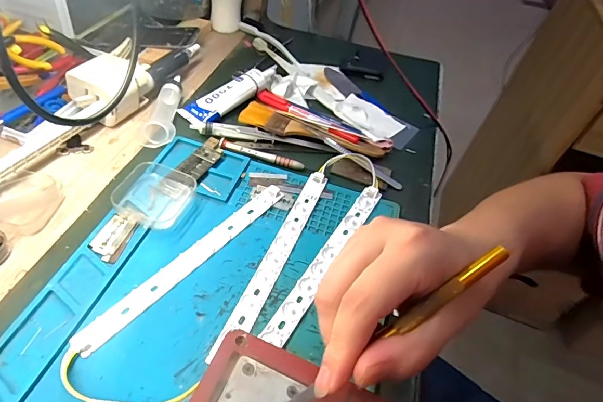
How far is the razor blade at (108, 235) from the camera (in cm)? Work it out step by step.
Endpoints: (125, 218), (97, 253)
Physical size ≈ 3.8 cm
Size in pixels = √((125 − 97)² + (253 − 218)²) = 45 px
Focal length ≈ 400 px
Depth = focal length × physical size / size in pixels = 400 × 3.8 / 45 = 33.8 cm
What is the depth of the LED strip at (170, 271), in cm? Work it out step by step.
Endpoints: (74, 351), (279, 190)
Physical size ≈ 21.6 cm
Size in pixels = √((279 − 74)² + (351 − 190)²) = 261 px
Depth = focal length × physical size / size in pixels = 400 × 21.6 / 261 = 33.1 cm
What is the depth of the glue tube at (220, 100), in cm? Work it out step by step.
Endpoints: (184, 119), (276, 67)
Physical size ≈ 12.9 cm
Size in pixels = √((276 − 184)² + (119 − 67)²) = 106 px
Depth = focal length × physical size / size in pixels = 400 × 12.9 / 106 = 48.7 cm
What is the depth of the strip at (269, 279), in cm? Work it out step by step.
Endpoints: (318, 172), (208, 364)
Physical size ≈ 18.9 cm
Size in pixels = √((318 − 208)² + (364 − 172)²) = 221 px
Depth = focal length × physical size / size in pixels = 400 × 18.9 / 221 = 34.2 cm
